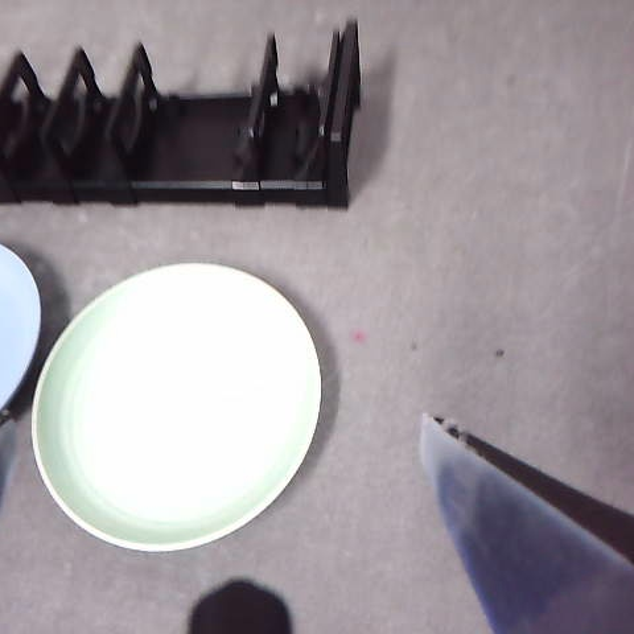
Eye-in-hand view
The arm's lateral step to align the jaws with the green plate located at (176, 402) is 39 mm left.
Seen from the camera, the green plate located at (176, 402) lies at a depth of 423 mm.
